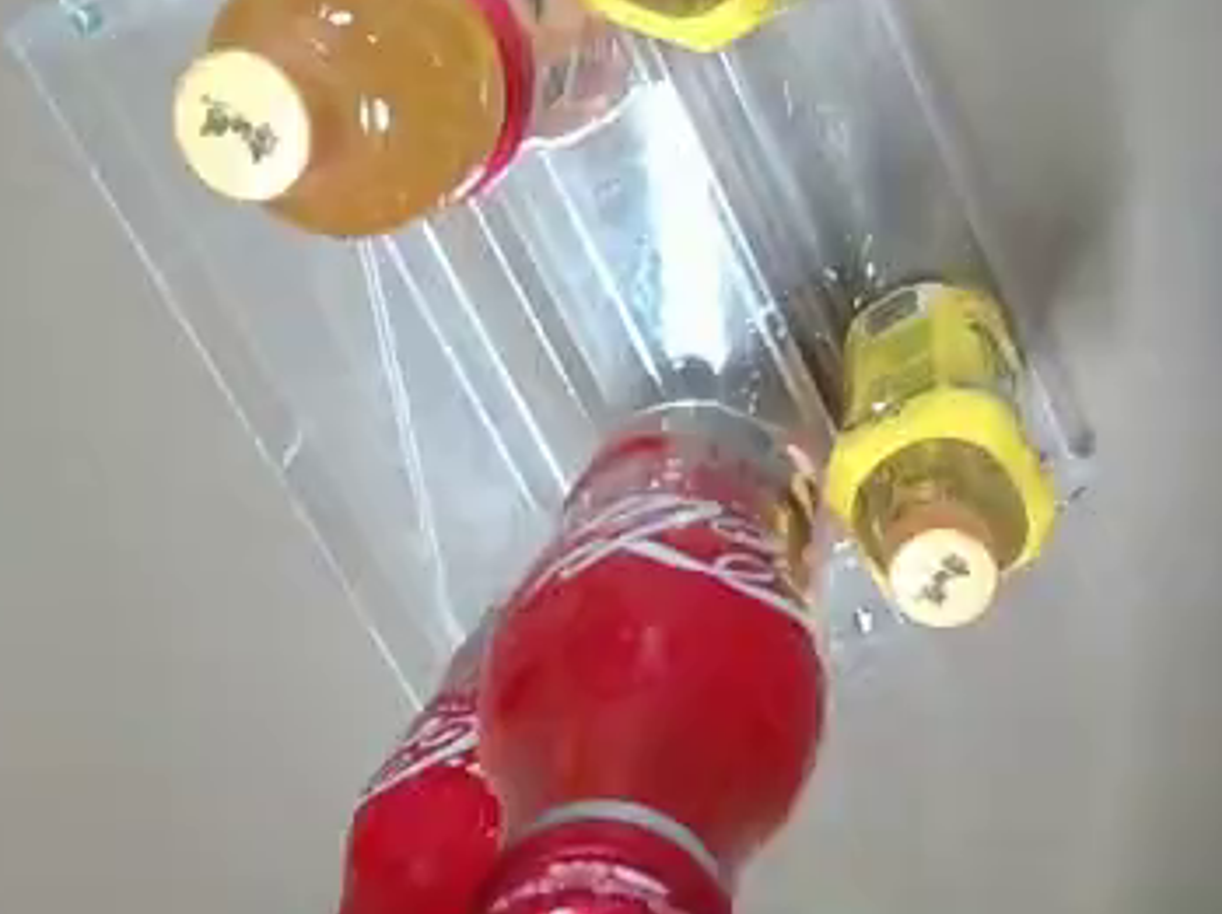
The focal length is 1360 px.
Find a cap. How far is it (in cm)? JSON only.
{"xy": [236, 113], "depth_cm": 26.2}
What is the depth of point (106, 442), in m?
0.647
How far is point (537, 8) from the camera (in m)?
0.357
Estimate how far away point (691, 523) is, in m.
0.205
